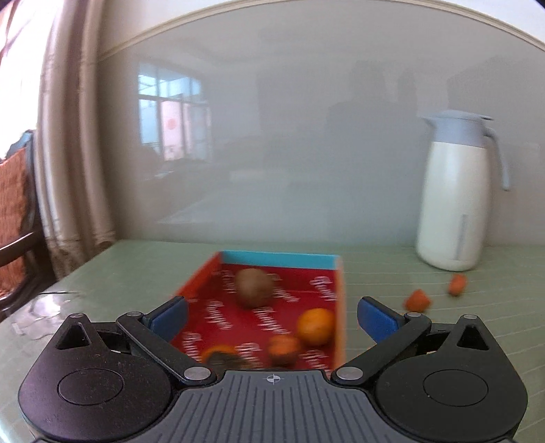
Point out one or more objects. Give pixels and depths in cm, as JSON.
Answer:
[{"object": "glossy grey panel", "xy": [309, 134], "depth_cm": 47.1}]

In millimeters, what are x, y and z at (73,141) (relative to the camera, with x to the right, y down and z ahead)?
(-510, -216, 499)

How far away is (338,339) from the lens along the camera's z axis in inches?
7.47

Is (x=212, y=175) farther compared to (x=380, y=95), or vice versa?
(x=212, y=175)

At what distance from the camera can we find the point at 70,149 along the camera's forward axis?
19.58 inches

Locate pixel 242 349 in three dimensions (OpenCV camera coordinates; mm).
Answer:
(-32, 132, 245)

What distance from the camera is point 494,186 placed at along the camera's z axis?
0.398m

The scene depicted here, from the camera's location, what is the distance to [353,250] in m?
0.462

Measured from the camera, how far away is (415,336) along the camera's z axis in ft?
0.242

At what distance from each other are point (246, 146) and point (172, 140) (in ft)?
0.582

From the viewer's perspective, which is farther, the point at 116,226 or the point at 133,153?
the point at 116,226

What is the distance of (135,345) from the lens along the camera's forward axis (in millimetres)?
72

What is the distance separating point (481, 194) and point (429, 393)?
40.7 centimetres

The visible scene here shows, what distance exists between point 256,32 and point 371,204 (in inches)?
16.66

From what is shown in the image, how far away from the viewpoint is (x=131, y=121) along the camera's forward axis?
540 millimetres

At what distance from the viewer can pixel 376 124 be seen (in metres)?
0.436

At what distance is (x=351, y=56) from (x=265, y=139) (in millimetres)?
240

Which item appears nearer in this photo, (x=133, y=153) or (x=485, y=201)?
(x=485, y=201)
